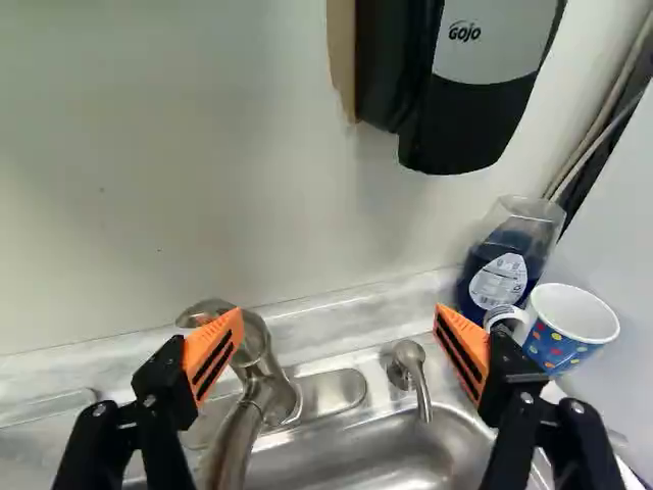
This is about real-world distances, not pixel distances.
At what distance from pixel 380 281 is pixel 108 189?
348 millimetres

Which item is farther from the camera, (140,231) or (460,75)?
(140,231)

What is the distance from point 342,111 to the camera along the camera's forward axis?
230mm

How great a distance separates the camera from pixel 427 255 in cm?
38.3

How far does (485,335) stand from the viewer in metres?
0.136

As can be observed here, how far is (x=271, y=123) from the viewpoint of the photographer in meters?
0.223

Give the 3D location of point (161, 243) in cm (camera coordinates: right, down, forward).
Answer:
(-19.5, -1.4, 27.1)

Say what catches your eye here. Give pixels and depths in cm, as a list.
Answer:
- dotted blue cup (556, 347): 27.7 cm

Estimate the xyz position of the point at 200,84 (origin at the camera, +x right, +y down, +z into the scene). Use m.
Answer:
(-0.109, -0.138, 0.194)

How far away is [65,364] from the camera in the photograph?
1.056ft

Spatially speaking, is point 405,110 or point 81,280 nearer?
point 405,110

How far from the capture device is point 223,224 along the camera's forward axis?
0.274 metres

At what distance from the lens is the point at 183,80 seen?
0.189 m

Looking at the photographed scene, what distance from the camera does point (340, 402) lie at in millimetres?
345

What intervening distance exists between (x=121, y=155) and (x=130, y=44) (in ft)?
0.285

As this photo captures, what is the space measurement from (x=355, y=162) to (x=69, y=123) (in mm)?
247

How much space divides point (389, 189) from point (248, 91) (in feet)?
0.574
